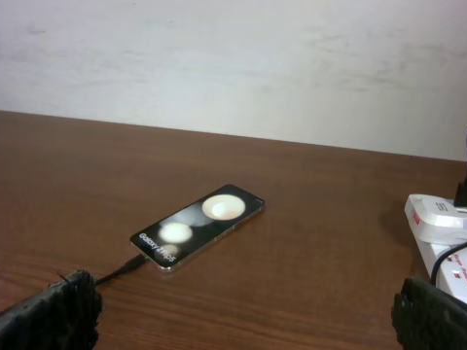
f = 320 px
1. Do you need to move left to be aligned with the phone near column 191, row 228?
Yes.
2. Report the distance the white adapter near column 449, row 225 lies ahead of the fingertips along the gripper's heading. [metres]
Something like 0.203 m.
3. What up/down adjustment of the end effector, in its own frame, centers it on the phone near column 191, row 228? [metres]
The up/down move of the end effector in its own frame that lines it up with the phone near column 191, row 228 is 0.140 m down.
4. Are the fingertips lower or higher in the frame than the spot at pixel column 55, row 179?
In the frame, the fingertips appear lower than the spot at pixel column 55, row 179.
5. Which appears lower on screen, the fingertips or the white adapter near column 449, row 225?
The fingertips are lower in the shot.
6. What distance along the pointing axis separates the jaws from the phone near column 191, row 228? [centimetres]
Approximately 23.7 cm.
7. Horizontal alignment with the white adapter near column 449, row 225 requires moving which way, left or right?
Easy: right.
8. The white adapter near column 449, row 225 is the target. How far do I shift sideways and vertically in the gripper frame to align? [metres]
Go 0.204 m to the right and 0.111 m down.
